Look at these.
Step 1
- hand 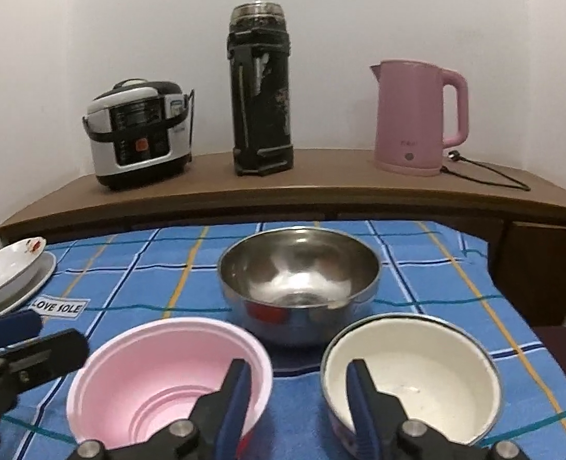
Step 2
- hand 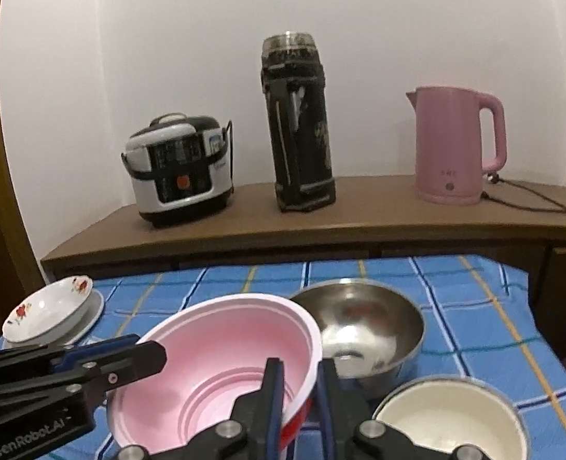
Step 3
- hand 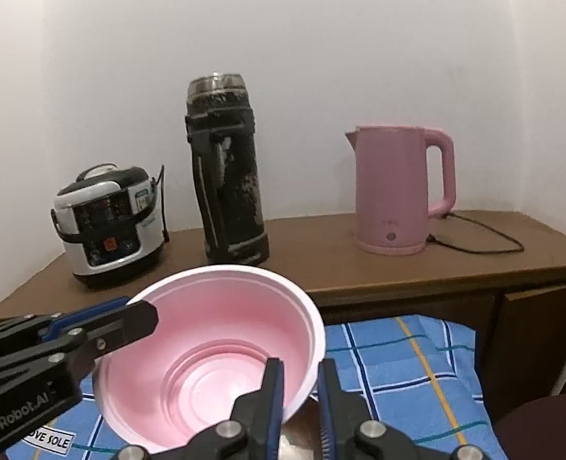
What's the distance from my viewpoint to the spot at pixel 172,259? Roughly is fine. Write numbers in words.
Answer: twenty-five inches
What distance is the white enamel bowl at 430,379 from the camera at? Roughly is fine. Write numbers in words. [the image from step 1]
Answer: seven inches
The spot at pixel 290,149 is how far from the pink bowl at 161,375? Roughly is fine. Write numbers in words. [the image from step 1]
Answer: nineteen inches
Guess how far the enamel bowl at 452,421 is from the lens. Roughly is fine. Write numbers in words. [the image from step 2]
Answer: seven inches
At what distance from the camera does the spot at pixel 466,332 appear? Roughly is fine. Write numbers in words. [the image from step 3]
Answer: sixteen inches
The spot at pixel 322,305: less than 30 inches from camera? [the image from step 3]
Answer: yep
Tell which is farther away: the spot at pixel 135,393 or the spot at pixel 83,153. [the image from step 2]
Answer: the spot at pixel 83,153
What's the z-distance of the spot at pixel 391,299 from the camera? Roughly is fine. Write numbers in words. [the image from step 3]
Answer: eighteen inches
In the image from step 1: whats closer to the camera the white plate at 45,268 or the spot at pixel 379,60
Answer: the white plate at 45,268
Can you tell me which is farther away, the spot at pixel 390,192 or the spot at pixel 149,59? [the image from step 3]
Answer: the spot at pixel 149,59
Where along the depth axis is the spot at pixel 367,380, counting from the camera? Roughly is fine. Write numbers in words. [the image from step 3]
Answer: thirteen inches
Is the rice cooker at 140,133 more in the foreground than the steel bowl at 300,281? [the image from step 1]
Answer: nope
